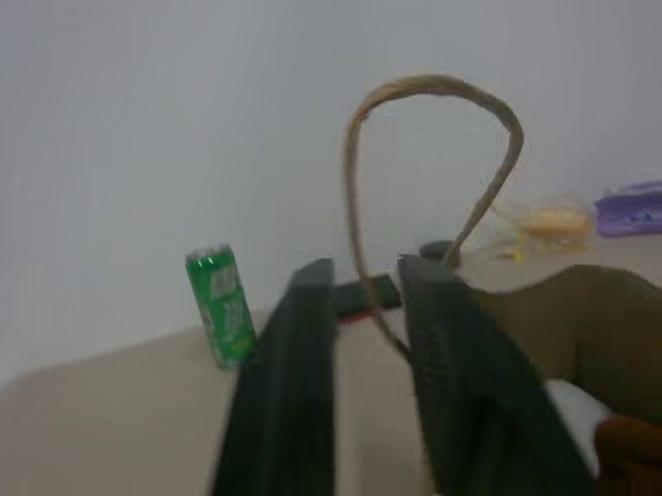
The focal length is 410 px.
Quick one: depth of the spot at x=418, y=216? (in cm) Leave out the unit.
65
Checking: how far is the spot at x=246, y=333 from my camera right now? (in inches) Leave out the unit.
19
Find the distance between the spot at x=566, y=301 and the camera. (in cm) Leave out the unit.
22
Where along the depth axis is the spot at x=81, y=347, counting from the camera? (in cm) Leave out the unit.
60
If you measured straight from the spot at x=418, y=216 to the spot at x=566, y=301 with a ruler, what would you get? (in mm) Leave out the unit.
441
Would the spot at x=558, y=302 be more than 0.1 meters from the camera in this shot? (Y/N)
Y.
